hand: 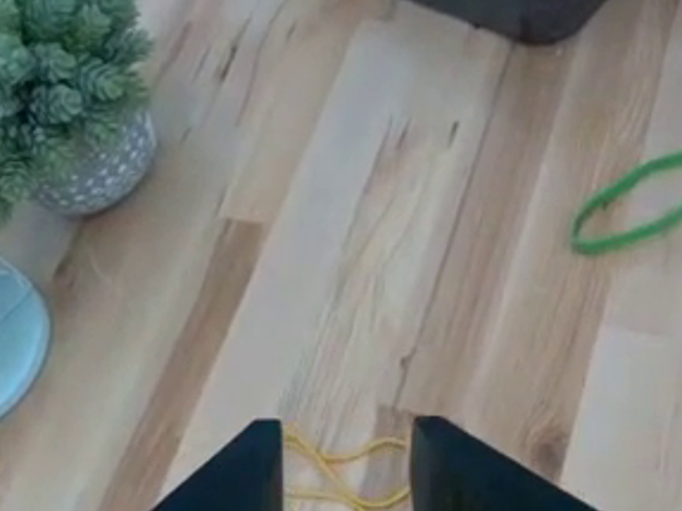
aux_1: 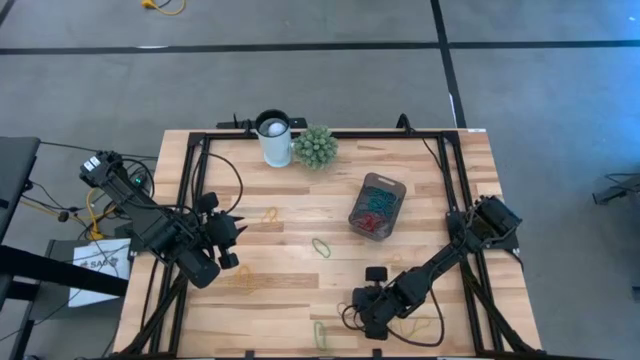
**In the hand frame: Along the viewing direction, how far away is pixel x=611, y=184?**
~37.2 centimetres

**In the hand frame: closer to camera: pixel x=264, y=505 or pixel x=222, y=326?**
Pixel x=264, y=505

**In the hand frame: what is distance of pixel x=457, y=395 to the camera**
~34.1 centimetres

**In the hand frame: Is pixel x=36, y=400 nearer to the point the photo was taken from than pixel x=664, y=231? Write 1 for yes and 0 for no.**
0

